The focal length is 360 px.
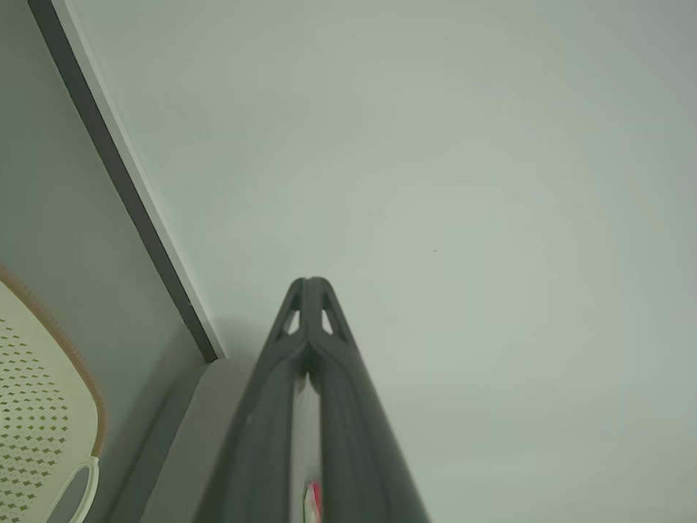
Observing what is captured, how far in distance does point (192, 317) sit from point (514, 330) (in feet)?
2.311

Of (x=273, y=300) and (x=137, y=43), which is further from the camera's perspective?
(x=273, y=300)

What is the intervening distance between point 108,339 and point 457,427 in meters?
0.835

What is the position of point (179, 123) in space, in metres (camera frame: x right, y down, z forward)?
(-0.278, -0.230, 0.557)

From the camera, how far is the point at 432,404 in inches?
35.07

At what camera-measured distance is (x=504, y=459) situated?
3.115 ft

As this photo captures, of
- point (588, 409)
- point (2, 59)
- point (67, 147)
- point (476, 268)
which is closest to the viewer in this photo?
point (2, 59)

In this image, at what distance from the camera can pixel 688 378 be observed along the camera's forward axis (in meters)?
0.788

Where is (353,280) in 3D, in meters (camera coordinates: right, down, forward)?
(0.010, 0.039, 0.729)

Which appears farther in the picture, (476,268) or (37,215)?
(476,268)

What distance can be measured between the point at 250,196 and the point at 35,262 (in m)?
0.353

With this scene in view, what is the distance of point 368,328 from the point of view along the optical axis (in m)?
0.794

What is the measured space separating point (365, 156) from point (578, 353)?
24.32 inches

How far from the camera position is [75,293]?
1.686ft

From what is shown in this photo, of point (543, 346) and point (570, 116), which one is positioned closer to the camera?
point (570, 116)

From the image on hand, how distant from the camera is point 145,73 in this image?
51.6 cm

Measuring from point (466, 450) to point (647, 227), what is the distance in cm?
66.3

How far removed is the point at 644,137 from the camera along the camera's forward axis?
0.594m

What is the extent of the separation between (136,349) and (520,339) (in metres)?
0.786

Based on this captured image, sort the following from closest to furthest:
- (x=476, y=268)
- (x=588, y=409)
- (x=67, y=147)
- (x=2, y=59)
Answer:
1. (x=2, y=59)
2. (x=67, y=147)
3. (x=476, y=268)
4. (x=588, y=409)

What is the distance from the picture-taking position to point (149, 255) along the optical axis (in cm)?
69.7

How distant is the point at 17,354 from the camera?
327mm

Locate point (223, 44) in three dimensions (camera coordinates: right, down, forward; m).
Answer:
(-0.185, -0.323, 0.507)
